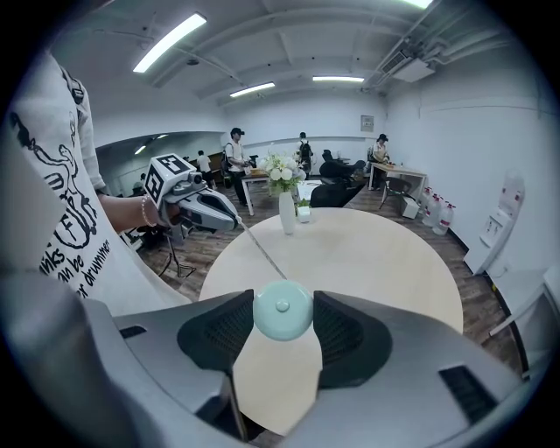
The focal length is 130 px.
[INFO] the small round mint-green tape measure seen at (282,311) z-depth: 0.3 feet
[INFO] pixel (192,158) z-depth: 15.7 feet
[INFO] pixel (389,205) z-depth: 8.1 feet
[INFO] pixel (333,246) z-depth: 1.8 feet
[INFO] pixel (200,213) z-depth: 0.6 feet
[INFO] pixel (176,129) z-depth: 8.2 feet
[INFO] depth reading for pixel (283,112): 12.7 feet
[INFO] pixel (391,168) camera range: 7.3 feet
